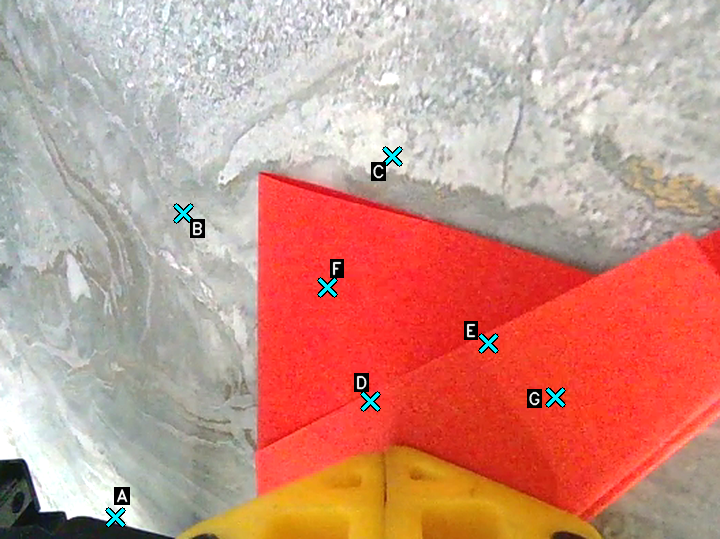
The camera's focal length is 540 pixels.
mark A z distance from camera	22.4 cm
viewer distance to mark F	9.6 cm
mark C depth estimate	8.2 cm
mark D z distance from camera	9.2 cm
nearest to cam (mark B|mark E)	mark E
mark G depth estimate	6.8 cm
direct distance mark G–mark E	1.1 cm
